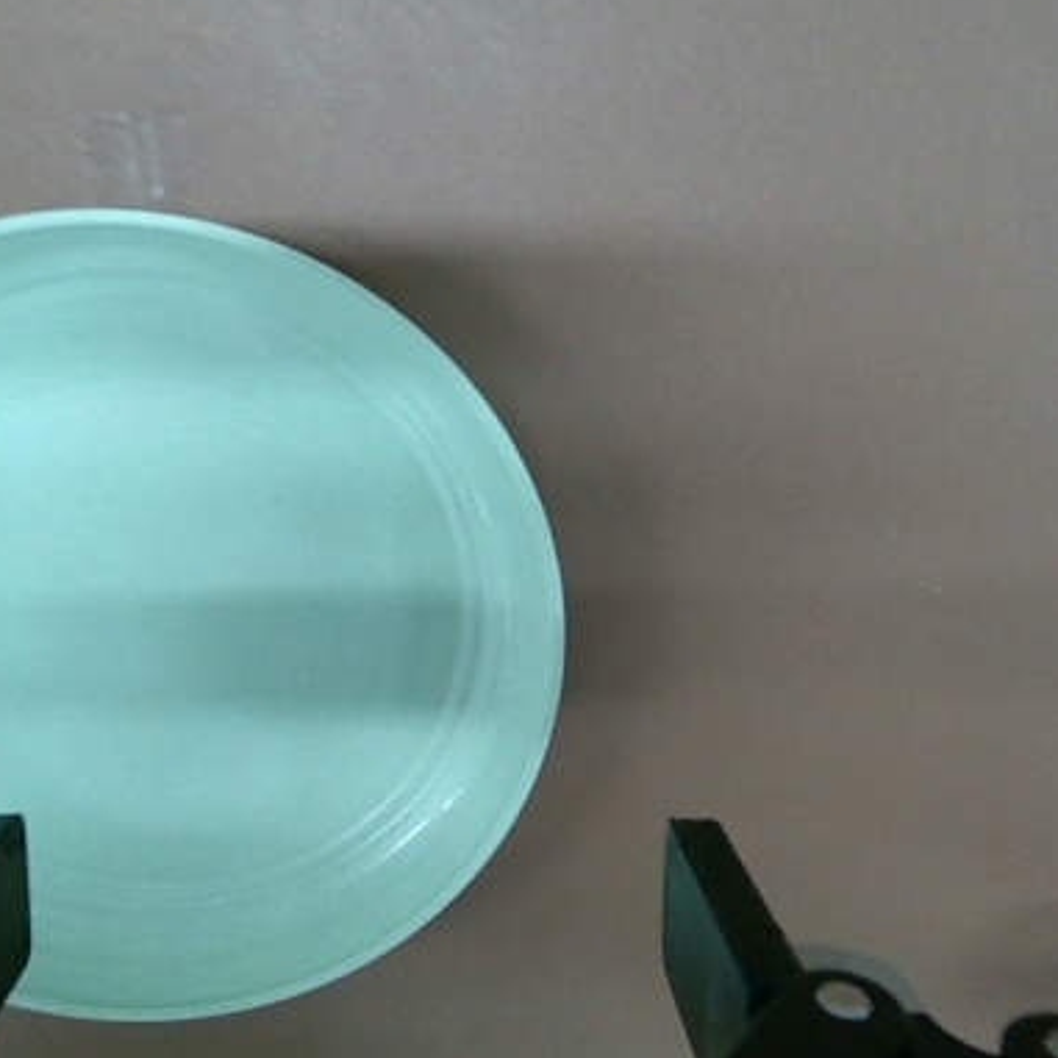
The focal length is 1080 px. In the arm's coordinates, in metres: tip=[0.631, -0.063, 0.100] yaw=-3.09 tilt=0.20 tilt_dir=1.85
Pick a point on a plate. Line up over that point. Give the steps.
Plate: pixel (95, 526)
Spot straight below the gripper: (355, 576)
Error right in the image: about -0.061 m
Error up in the image: about 0.015 m
Image right, in the arm's axes = (cos(yaw), sin(yaw)) = (cos(-3.09), sin(-3.09)) = (-0.999, -0.052)
Image up, in the arm's axes = (-sin(yaw), cos(yaw)) = (0.052, -0.999)
Move = error right * image right + error up * image up = -0.061 * (-0.999, -0.052) + 0.015 * (0.052, -0.999) = (0.062, -0.012) m
Goal = tip + move = (0.631, -0.063) + (0.062, -0.012) = (0.693, -0.075) m
Length of the move = sqrt(0.062^2 + (-0.012)^2) = 0.063 m
Lined up before the move (within 0.02 m)? 0.063 >= 0.02, so no
